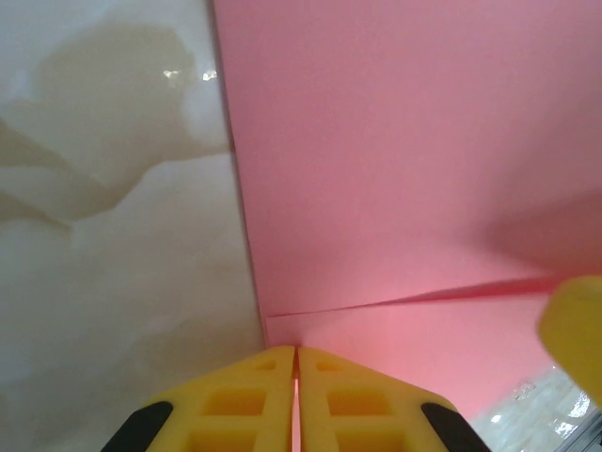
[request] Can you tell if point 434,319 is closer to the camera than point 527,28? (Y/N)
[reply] N
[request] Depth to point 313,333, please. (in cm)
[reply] around 10.1 centimeters
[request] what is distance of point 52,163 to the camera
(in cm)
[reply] around 6.0 centimeters
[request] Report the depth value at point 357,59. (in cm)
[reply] around 8.0 centimeters
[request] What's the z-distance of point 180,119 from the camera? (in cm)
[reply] around 6.8 centimeters
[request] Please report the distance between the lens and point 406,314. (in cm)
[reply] around 11.9 centimeters
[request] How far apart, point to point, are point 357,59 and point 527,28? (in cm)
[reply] around 5.8 centimeters
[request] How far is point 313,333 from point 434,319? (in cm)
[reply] around 5.0 centimeters
